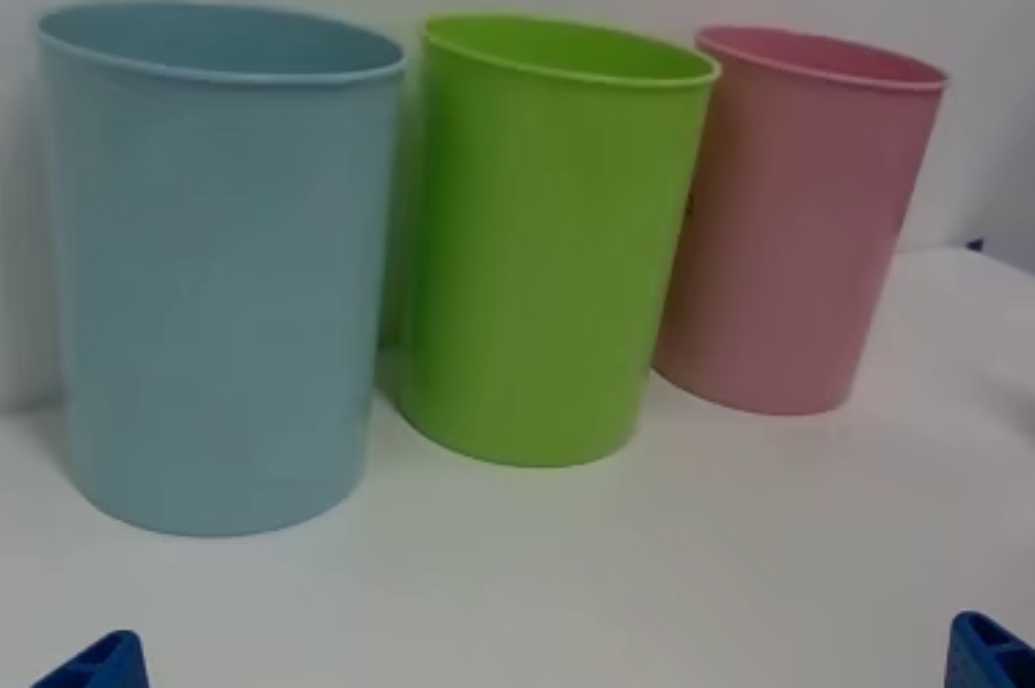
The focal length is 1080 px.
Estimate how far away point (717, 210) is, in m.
0.653
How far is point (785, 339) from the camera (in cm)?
66.7
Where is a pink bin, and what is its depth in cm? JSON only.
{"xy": [802, 188], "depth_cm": 62.1}
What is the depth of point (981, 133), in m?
0.994
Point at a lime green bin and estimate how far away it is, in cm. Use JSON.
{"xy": [549, 207], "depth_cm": 52.8}
